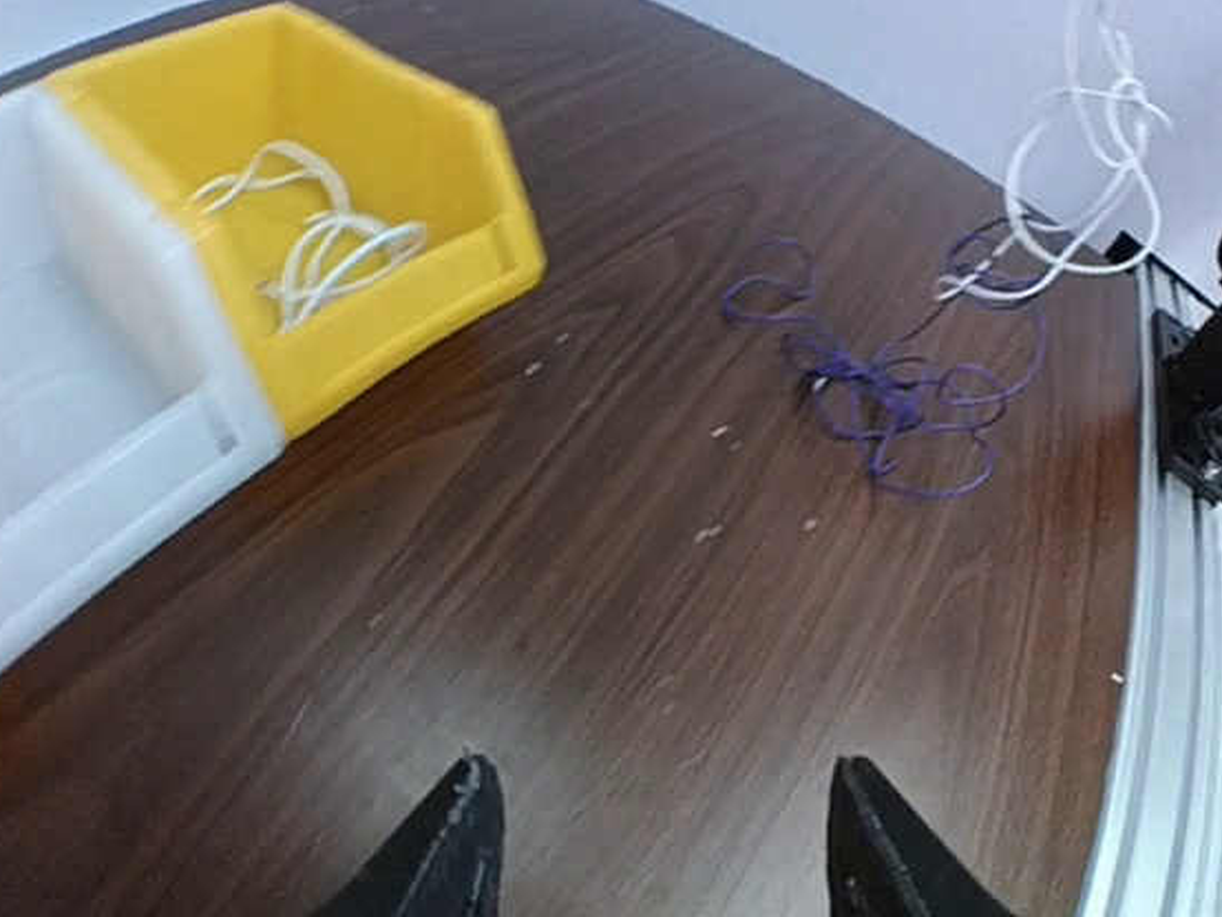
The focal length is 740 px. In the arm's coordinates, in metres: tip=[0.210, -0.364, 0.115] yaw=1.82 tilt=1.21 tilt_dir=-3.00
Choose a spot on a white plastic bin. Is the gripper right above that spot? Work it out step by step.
White plastic bin: at (100, 407)
Spot straight below the gripper: (559, 884)
Gap right in the picture ≈ -0.175 m
Gap up in the picture ≈ 0.118 m
Picture right, in the arm's axes = (cos(yaw), sin(yaw)) = (cos(1.82), sin(1.82)) = (-0.247, 0.969)
Picture up, in the arm's axes = (-sin(yaw), cos(yaw)) = (-0.969, -0.247)
Move = gap right × picture right + gap up × picture up = -0.175 × (-0.247, 0.969) + 0.118 × (-0.969, -0.247) = (-0.071, -0.199) m
Target = tip + move = (0.210, -0.364) + (-0.071, -0.199) = (0.139, -0.563) m
Length of the move = √((-0.071)² + (-0.199)²) = 0.211 m
Lined up (within 0.02 m)? 0.211 ≥ 0.02, so no
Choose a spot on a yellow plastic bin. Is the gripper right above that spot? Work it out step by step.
Yellow plastic bin: at (184, 104)
Spot straight below the gripper: (559, 884)
Gap right in the picture ≈ -0.200 m
Gap up in the picture ≈ 0.244 m
Picture right, in the arm's axes = (cos(yaw), sin(yaw)) = (cos(1.82), sin(1.82)) = (-0.247, 0.969)
Picture up, in the arm's axes = (-sin(yaw), cos(yaw)) = (-0.969, -0.247)
Move = gap right × picture right + gap up × picture up = -0.200 × (-0.247, 0.969) + 0.244 × (-0.969, -0.247) = (-0.187, -0.254) m
Target = tip + move = (0.210, -0.364) + (-0.187, -0.254) = (0.023, -0.618) m
Length of the move = √((-0.187)² + (-0.254)²) = 0.315 m
Lined up (within 0.02 m)? 0.315 ≥ 0.02, so no
